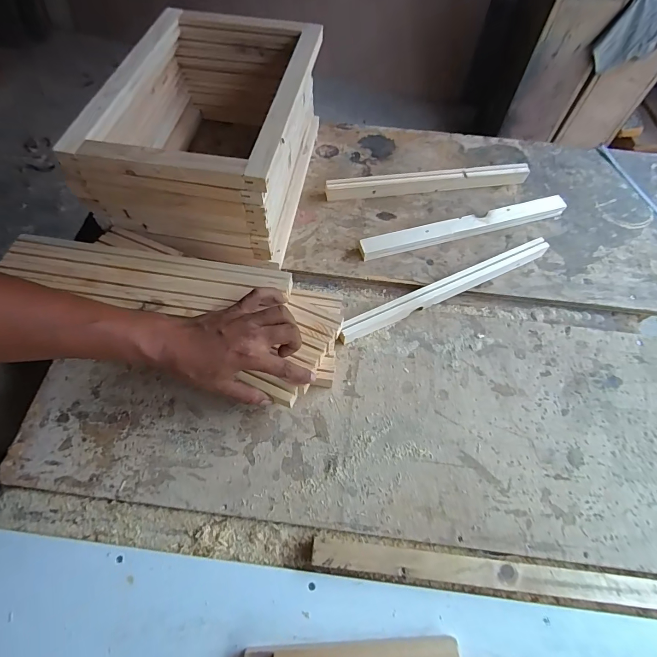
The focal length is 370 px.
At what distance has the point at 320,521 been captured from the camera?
1.323 feet

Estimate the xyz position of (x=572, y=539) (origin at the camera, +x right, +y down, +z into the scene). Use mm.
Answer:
(265, 228, 405)

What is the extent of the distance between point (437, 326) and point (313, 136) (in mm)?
425

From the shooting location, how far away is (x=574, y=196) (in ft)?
2.088

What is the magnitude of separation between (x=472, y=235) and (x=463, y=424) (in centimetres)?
30.4

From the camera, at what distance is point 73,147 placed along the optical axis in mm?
419

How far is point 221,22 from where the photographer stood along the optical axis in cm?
56.1

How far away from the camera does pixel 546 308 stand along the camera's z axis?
55.2 centimetres

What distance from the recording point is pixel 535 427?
45.8 cm

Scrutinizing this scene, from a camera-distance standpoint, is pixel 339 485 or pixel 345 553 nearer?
pixel 345 553

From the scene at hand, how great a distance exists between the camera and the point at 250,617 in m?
0.363

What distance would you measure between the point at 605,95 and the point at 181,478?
2.043 m

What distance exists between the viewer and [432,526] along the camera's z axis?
1.327 feet

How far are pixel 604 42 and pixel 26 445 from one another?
2.031m

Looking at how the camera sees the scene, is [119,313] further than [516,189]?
No

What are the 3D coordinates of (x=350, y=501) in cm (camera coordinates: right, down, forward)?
(2.4, 19.1, 41.2)

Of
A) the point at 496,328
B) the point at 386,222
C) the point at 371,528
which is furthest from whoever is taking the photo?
the point at 386,222

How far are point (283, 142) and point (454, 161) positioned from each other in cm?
36.1

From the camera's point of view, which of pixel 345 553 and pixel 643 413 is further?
pixel 643 413

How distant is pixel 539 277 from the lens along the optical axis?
22.23 inches

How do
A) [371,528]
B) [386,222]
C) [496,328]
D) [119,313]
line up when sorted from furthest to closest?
[386,222], [496,328], [371,528], [119,313]

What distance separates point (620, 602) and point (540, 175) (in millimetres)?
625

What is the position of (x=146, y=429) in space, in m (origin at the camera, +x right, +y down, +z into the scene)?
(-0.214, 0.118, 0.440)
